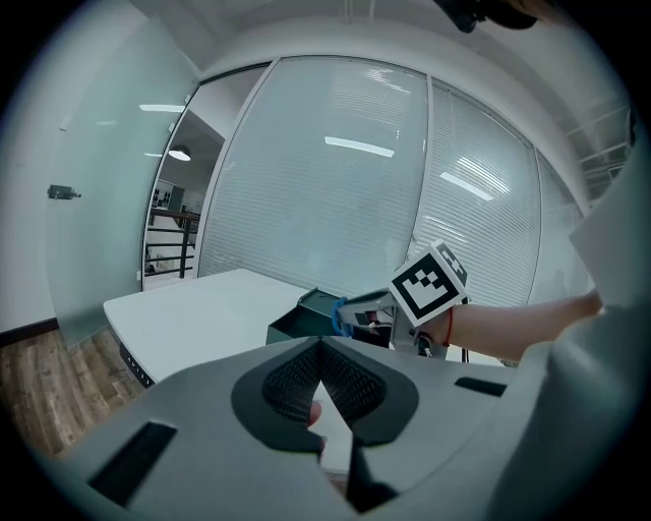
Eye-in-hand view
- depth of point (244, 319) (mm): 372
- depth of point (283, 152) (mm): 729
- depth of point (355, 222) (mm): 716
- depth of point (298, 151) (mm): 719
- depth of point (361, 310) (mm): 219
